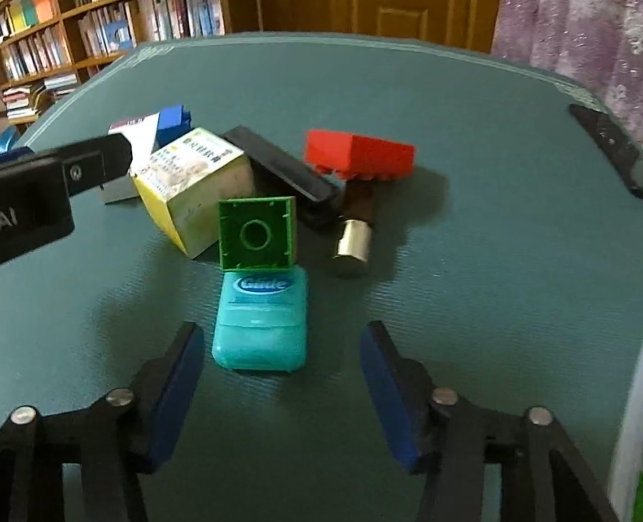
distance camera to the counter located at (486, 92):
32.4 centimetres
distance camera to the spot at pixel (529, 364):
14.3 centimetres
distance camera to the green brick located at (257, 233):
14.9 centimetres
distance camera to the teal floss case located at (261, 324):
14.3 centimetres
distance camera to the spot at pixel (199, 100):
30.6 centimetres
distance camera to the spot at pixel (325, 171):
18.5 centimetres
